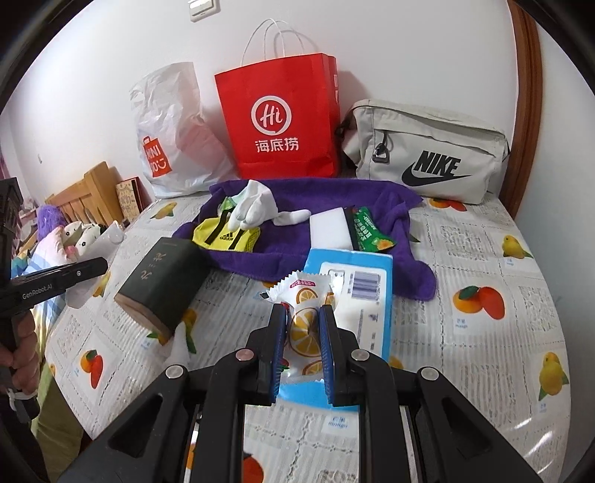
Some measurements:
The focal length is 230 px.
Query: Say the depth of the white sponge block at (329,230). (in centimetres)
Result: Estimated at 29.0 cm.
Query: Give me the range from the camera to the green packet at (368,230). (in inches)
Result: About 12.4 in from the camera.
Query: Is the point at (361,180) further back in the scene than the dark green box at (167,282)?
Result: yes
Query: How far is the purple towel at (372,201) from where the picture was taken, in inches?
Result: Its depth is about 14.9 in.
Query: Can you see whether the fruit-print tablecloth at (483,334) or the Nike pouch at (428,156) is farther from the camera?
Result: Looks like the Nike pouch.
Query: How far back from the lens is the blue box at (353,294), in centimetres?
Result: It's roughly 19.5 cm from the lens.
